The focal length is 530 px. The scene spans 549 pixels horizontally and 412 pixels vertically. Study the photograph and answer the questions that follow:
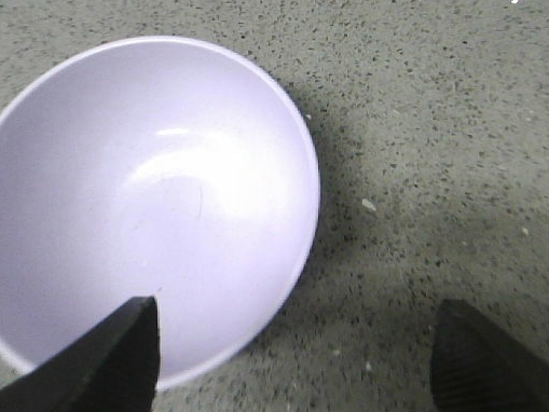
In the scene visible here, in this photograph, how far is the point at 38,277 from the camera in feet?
0.707

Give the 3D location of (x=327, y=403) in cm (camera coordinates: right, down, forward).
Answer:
(2.2, 8.2, 22.1)

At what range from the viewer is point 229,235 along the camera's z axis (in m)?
0.236

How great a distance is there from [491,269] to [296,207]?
94 mm

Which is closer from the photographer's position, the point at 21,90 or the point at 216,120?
the point at 216,120

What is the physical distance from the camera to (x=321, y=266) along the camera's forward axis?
239 mm

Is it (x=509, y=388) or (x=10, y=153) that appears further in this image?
(x=10, y=153)

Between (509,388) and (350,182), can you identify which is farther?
(350,182)

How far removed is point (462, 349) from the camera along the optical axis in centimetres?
10.3

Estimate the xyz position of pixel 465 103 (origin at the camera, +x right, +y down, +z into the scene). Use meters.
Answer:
(0.093, -0.050, 0.257)

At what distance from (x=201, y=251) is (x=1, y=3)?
0.198 m

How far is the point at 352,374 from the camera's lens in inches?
8.81

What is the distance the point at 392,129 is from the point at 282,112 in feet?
0.243

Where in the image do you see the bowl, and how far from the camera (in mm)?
(140, 193), 248 mm

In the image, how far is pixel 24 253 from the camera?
0.217m

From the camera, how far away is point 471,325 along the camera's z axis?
0.330ft

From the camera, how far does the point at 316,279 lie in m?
0.238

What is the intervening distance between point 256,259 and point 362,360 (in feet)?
0.205
